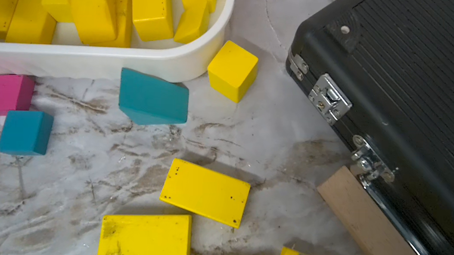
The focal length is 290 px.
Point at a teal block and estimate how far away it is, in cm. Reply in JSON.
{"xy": [153, 101], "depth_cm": 22.1}
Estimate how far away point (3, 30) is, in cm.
24.7
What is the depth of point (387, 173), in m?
0.187
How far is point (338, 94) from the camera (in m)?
0.188
